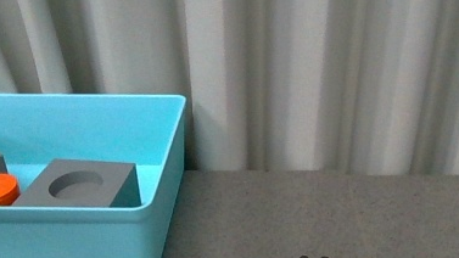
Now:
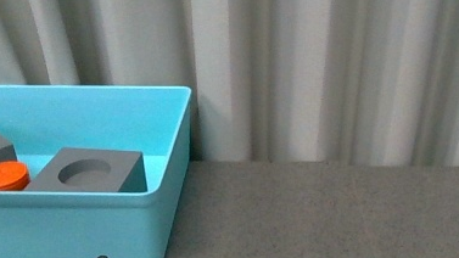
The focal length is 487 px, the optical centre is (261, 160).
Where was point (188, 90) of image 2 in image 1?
[182, 98]
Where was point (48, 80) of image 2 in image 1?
[39, 89]
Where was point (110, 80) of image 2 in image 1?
[103, 89]
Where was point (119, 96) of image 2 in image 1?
[112, 105]
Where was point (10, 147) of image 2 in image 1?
[0, 159]
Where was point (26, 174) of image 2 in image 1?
[15, 187]
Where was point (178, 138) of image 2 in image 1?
[172, 147]
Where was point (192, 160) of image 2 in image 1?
[187, 169]
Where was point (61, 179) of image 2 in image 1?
[52, 192]
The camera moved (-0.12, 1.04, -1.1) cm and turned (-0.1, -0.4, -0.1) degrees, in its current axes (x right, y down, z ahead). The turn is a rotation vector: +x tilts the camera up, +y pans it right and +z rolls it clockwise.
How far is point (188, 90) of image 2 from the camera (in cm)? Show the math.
Match in image 1: (182, 98)
Lens distortion: small
Without the rotation = (182, 98) rotated by (0.1, 0.4, 0.1) degrees = (186, 97)
Parallax in y = 97 − 90 = 7 px, too small to triangulate
Estimated depth ≈ 61.3 cm
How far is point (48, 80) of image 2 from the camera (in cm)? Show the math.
Match in image 1: (39, 89)
Lens distortion: small
Without the rotation = (39, 89) rotated by (0.1, 0.4, 0.1) degrees = (43, 88)
Parallax in y = 88 − 80 = 8 px, too small to triangulate
Estimated depth ≈ 63.3 cm
